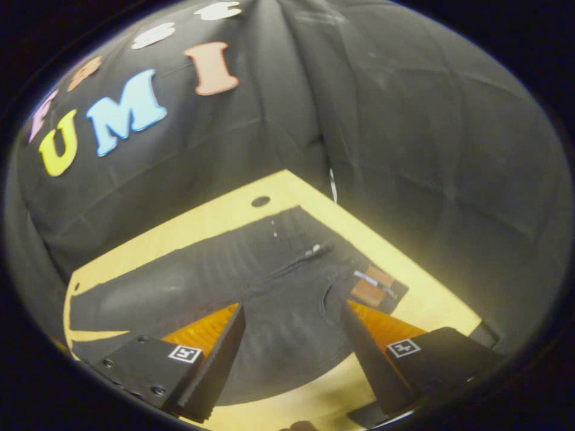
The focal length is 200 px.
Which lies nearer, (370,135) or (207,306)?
(207,306)

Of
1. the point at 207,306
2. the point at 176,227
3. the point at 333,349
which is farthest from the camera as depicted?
the point at 176,227

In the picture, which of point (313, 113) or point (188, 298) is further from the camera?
point (313, 113)

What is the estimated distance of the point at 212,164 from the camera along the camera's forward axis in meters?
0.679

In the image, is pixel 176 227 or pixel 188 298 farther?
pixel 176 227

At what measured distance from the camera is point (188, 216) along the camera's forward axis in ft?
1.893

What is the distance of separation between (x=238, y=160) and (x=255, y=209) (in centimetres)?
31.4

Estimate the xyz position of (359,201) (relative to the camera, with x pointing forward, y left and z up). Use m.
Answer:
(0.711, -0.278, 0.063)

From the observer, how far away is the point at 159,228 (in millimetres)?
567

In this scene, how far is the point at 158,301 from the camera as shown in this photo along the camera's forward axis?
0.284 metres

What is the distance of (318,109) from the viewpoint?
0.671 metres

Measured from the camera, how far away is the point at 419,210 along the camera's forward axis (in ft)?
1.571

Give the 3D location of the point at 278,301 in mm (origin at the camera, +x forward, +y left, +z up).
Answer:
(253, 13, -142)

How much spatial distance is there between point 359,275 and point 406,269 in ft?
0.289

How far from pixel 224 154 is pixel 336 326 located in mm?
705

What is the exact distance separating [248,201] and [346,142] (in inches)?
17.65

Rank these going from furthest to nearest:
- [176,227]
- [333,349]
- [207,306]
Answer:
[176,227]
[207,306]
[333,349]

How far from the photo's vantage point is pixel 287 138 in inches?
28.40

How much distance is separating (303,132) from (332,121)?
0.423 ft

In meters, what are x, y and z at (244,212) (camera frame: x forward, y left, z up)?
(0.514, 0.116, 0.010)

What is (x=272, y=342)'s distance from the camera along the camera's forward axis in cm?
19.8

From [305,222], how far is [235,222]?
0.183m

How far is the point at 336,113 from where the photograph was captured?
0.634 meters
